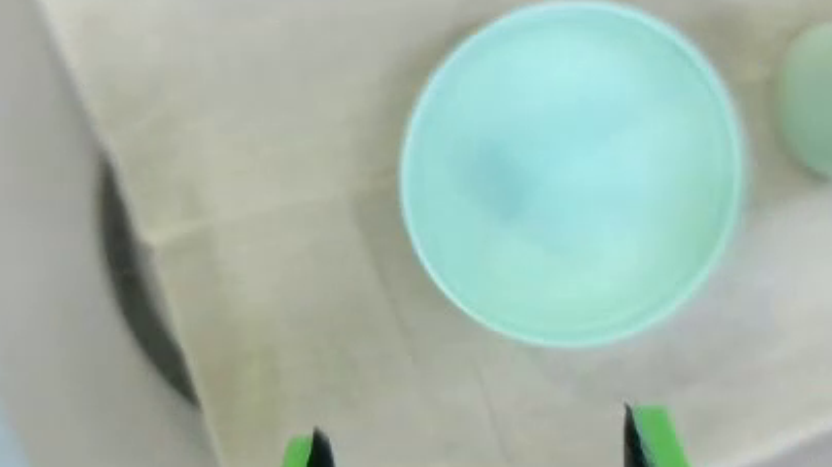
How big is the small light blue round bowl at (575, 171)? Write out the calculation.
Actual span ≈ 13.9 cm
Edges: (448, 297), (695, 50)
Span in the image = sqrt((695 - 448)^2 + (297 - 50)^2) = 349 px
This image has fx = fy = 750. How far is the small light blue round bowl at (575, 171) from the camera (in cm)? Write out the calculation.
Distance from the camera = focal length * actual span / span in the image = 750 * 13.9 / 349 = 29.9 cm
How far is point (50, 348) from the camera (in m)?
0.303
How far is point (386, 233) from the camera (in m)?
0.305
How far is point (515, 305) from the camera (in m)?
0.299
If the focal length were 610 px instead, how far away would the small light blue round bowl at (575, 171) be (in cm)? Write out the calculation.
Distance from the camera = focal length * actual span / span in the image = 610 * 13.9 / 349 = 24.3 cm
